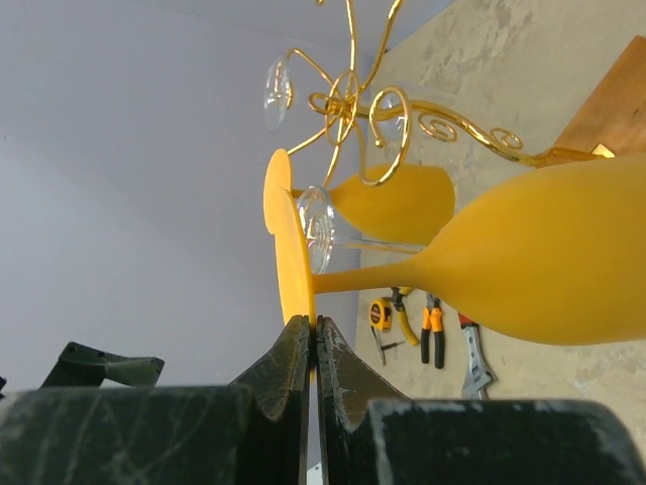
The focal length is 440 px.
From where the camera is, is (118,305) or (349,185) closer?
(349,185)

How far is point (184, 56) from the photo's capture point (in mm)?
862

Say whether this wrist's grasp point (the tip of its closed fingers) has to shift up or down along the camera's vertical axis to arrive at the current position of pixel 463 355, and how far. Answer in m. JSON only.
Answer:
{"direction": "down", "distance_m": 0.141}

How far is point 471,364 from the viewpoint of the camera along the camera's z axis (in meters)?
0.622

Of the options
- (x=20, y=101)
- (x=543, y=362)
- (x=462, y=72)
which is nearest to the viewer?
(x=543, y=362)

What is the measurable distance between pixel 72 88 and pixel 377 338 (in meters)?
0.746

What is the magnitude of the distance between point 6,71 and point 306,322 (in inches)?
35.11

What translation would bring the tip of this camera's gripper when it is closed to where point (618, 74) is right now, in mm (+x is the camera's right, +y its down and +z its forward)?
(302, -198, 295)

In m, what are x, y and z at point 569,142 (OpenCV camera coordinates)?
(0.276, -0.111, 0.490)

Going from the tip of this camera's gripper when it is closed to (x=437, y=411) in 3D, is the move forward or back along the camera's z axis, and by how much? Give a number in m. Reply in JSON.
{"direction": "back", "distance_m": 0.115}

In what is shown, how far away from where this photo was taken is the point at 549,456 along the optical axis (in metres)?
0.031

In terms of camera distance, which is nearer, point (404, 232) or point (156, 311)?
point (404, 232)

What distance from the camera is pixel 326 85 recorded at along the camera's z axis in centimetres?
97.4

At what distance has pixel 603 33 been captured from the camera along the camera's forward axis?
48.3 centimetres

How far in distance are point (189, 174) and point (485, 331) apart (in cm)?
61.1

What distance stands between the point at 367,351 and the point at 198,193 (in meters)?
0.478

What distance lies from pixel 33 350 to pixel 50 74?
49.5 centimetres

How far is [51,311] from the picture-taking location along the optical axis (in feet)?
2.564

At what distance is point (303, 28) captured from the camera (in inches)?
35.18

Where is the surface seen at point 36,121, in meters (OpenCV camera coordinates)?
(-0.511, -0.215, 0.774)

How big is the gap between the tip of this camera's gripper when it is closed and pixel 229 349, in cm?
79.5

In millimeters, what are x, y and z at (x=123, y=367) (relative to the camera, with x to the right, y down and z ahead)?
(-197, 123, 427)

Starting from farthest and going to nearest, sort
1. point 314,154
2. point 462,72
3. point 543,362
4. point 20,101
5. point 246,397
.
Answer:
1. point 314,154
2. point 20,101
3. point 462,72
4. point 543,362
5. point 246,397

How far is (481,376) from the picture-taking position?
598 millimetres

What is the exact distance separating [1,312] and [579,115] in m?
0.925

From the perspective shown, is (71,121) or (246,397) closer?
(246,397)

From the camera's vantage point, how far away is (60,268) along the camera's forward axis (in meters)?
0.786
